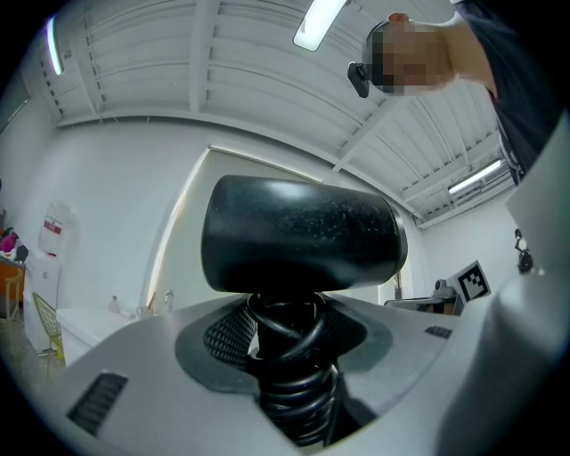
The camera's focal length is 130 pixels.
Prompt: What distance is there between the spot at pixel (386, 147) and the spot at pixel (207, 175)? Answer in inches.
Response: 98 inches.

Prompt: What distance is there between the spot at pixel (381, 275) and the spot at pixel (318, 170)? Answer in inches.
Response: 76 inches.

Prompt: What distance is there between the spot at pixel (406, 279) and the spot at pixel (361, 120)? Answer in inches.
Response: 121 inches.

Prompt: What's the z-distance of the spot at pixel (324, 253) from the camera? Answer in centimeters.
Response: 7 centimeters.

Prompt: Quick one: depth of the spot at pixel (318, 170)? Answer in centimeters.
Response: 178 centimeters.

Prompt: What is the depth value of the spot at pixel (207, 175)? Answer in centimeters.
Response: 130 centimeters.

